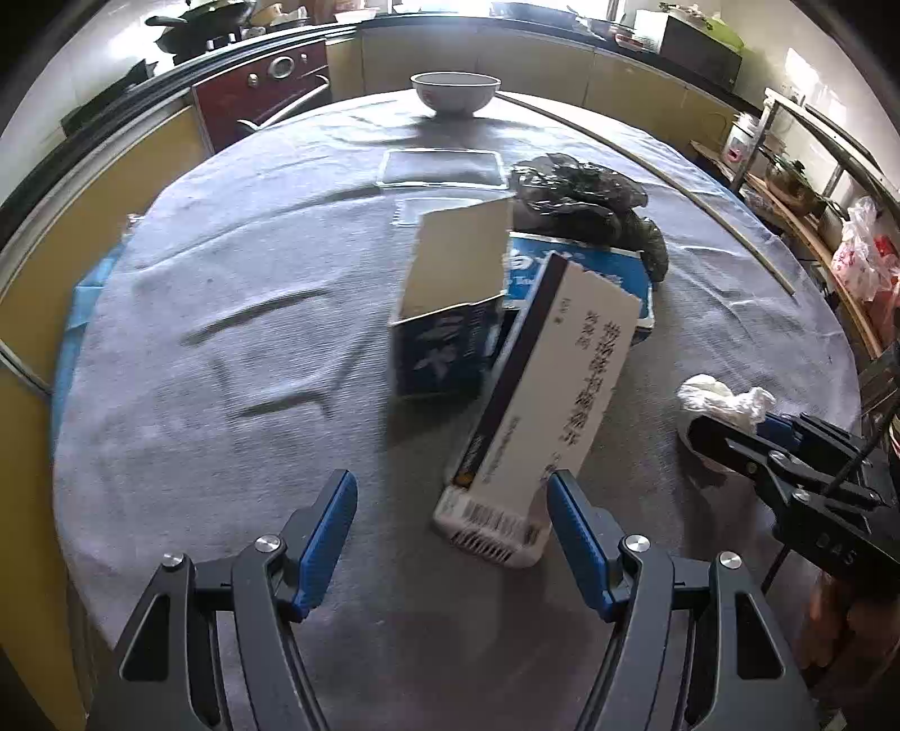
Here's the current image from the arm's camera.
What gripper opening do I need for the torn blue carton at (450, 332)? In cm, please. 3.2 centimeters.
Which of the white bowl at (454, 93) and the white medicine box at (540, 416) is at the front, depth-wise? The white medicine box.
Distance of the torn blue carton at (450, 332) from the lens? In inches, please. 4.5 inches.
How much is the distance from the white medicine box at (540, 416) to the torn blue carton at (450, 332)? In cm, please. 4.6 centimeters.
